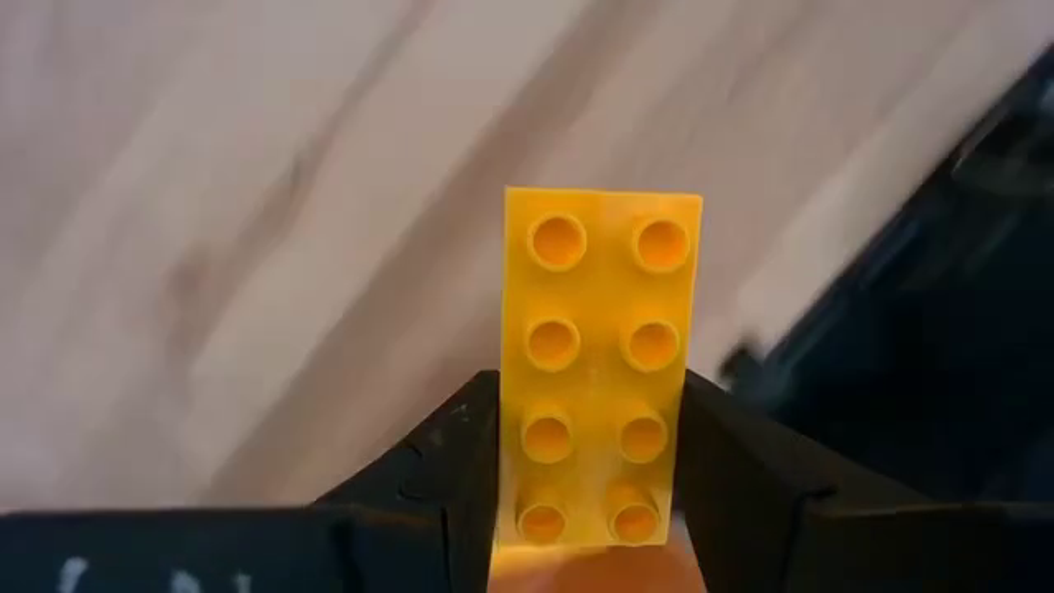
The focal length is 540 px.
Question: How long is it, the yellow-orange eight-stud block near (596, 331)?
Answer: The longest visible dimension of the yellow-orange eight-stud block near (596, 331) is 6.1 centimetres.

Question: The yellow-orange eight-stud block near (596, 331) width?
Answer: The true width of the yellow-orange eight-stud block near (596, 331) is 3.1 centimetres.

